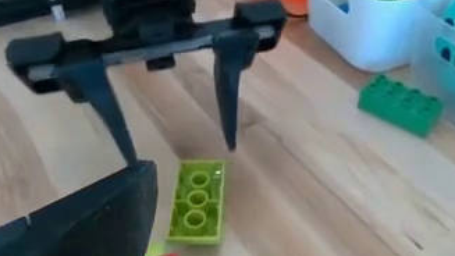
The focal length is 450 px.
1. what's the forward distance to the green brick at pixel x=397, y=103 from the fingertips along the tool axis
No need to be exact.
26 cm.
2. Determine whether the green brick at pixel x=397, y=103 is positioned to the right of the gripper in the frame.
Yes.
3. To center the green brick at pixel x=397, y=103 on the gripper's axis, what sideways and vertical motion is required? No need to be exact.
Right: 9 cm, down: 8 cm.
